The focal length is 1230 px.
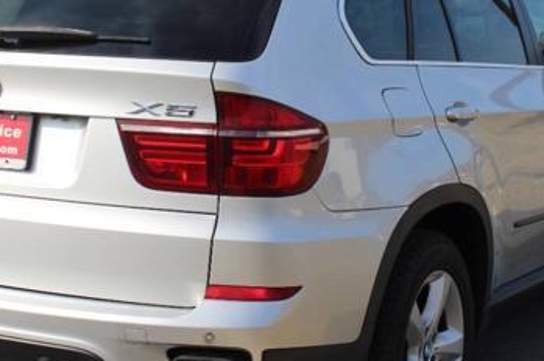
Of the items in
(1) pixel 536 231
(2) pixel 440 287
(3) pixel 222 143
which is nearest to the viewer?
(3) pixel 222 143

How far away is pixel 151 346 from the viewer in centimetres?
350

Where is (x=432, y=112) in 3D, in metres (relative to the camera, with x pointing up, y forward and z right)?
(0.23, 4.21, 0.55)

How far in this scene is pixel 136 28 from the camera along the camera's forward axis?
3.66 meters

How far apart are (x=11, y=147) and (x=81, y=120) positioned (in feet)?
0.84

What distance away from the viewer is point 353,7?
4051mm

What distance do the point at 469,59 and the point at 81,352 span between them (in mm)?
1993

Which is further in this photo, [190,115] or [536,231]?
[536,231]

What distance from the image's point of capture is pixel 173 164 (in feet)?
11.5

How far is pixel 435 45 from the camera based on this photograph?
4.50 m

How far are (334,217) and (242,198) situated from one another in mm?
321

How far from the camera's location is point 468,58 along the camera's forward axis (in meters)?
4.71

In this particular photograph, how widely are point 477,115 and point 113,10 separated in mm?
1492

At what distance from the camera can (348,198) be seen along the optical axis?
370 cm

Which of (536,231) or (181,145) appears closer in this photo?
(181,145)

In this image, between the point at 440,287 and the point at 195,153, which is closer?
the point at 195,153

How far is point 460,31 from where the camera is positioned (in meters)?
4.72

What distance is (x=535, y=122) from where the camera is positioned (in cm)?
503

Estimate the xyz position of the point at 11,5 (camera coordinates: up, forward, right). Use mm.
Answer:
(562, 3922, -835)

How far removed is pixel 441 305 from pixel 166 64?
4.64 feet

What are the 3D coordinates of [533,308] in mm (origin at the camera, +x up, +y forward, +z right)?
(-680, 6530, 1384)

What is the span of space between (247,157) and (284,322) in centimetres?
49

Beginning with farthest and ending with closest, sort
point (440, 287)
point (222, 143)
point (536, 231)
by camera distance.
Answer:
point (536, 231) > point (440, 287) > point (222, 143)
